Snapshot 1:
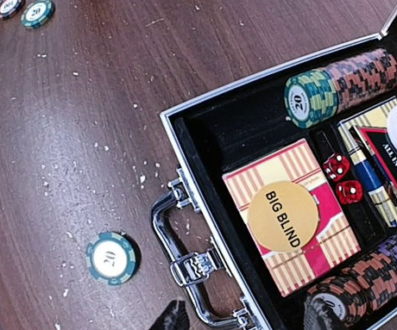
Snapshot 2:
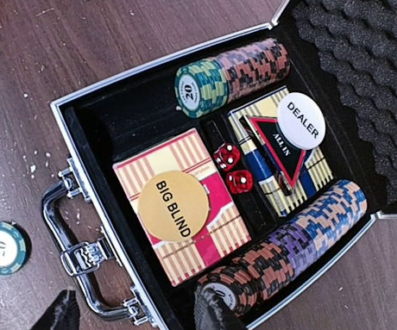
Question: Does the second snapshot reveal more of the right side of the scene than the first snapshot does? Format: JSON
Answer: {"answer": "yes"}

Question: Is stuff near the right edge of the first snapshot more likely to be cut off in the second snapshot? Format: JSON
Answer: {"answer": "no"}

